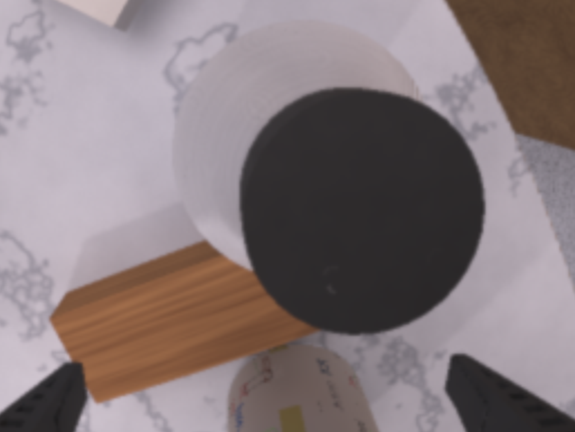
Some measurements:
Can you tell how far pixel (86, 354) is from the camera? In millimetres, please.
Somewhere near 210 millimetres.

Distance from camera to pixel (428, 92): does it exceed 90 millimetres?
yes

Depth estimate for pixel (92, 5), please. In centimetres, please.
That's 17.7 centimetres.

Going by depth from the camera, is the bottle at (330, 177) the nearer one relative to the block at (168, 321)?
yes

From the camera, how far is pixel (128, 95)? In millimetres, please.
Approximately 213 millimetres.

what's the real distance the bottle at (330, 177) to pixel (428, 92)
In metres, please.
My estimate is 0.181 metres.

